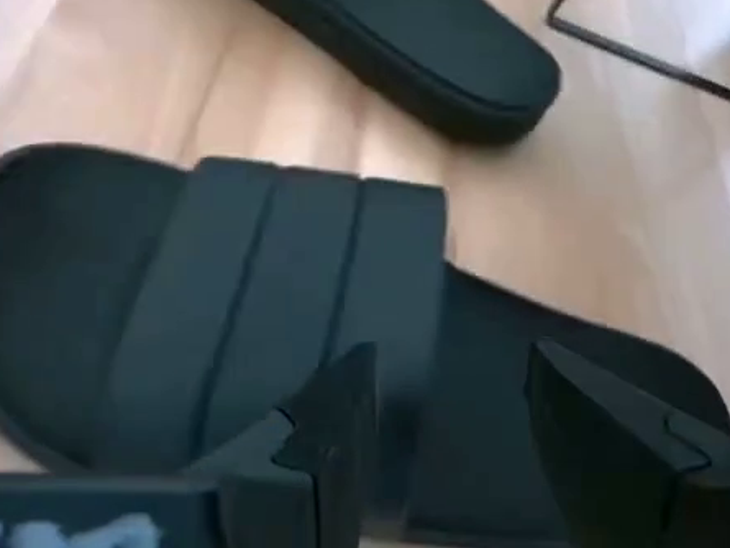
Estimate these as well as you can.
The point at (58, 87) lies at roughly 214 mm from the camera.
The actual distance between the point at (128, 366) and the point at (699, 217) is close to 303 mm.
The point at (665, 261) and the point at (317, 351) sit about 214 mm from each other.
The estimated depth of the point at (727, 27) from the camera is 413 mm.
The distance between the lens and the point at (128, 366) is 138 mm.
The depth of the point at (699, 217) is 294 mm.
